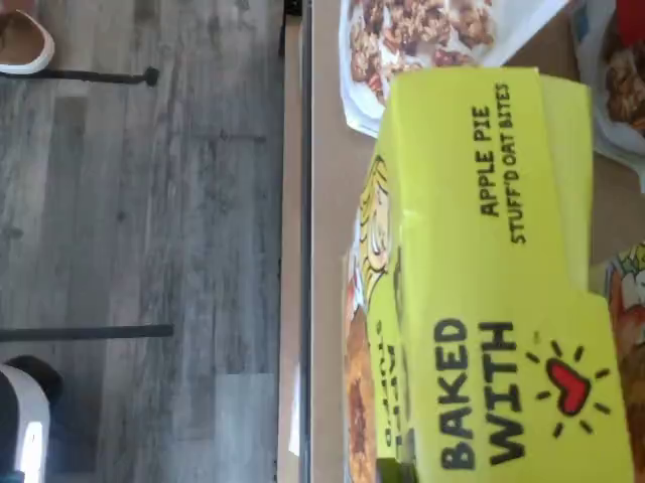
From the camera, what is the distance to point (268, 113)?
1.116 meters

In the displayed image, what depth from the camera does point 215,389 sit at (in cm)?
96.3

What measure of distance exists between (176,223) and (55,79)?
351 mm

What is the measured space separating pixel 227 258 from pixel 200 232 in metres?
0.064

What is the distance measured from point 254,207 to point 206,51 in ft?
1.060

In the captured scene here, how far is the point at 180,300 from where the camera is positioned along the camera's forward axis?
998 millimetres

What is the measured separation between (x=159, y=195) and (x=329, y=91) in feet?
2.574

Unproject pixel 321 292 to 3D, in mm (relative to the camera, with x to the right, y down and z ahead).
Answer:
(-4, 19, 290)

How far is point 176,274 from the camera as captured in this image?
3.316 feet

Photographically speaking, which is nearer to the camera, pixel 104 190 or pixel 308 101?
pixel 308 101

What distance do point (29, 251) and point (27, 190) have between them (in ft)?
0.352

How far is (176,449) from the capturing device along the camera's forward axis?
0.932 metres

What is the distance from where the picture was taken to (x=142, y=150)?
1069 millimetres

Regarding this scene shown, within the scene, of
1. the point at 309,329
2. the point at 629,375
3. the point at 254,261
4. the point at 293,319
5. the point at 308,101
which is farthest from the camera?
the point at 254,261

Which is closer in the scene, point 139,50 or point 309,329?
point 309,329

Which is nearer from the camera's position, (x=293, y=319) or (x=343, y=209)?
(x=343, y=209)

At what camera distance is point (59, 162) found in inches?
41.26

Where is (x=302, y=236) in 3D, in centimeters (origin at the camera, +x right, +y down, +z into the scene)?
(-1.5, -0.8, 32.1)

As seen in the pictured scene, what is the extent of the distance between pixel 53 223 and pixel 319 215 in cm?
84.8

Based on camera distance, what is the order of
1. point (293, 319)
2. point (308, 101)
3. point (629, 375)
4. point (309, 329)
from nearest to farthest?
point (629, 375) < point (309, 329) < point (308, 101) < point (293, 319)

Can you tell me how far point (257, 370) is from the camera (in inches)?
38.53

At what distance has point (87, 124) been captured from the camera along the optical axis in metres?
1.073

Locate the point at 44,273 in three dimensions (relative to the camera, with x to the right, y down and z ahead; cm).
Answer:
(-46.3, 3.3, 99.0)
